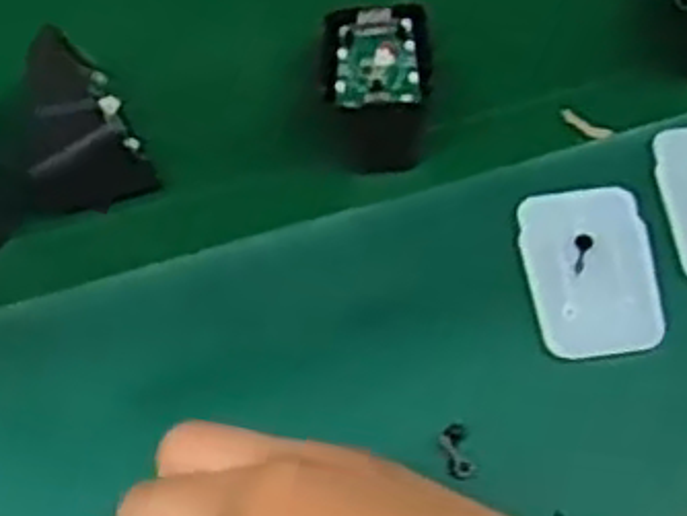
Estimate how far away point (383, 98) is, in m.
0.472
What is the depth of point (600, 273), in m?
0.448
